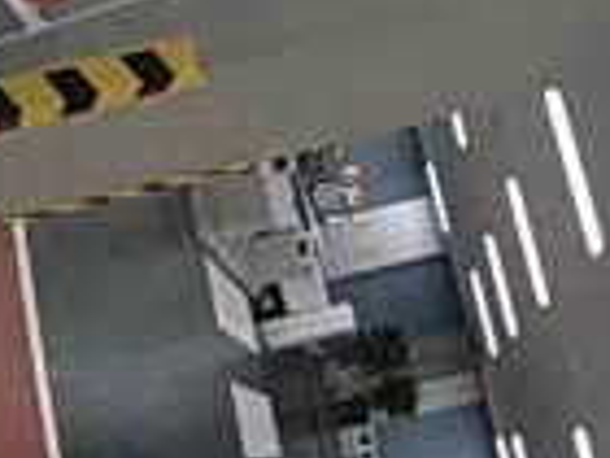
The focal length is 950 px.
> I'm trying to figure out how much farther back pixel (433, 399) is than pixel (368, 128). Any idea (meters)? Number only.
9.10
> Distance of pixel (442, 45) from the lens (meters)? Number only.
2.42
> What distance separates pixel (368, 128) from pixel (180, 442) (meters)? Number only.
2.58
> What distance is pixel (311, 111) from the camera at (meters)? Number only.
2.66
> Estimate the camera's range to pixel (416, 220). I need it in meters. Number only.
11.83
